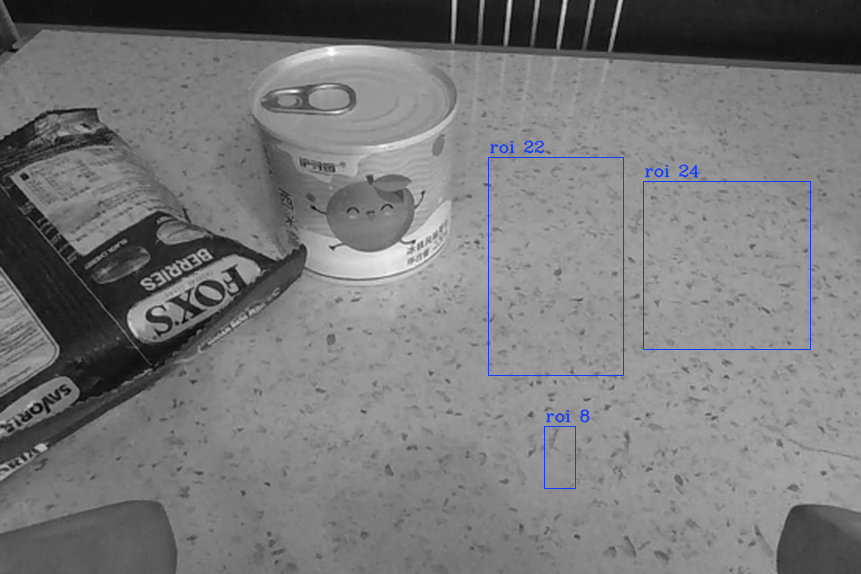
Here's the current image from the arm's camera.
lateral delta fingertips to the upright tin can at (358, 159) Left: 3.8cm
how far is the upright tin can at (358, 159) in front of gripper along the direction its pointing 13.3cm
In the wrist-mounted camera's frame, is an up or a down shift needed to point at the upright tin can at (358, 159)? Up
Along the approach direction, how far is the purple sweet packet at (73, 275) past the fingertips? 10.9cm
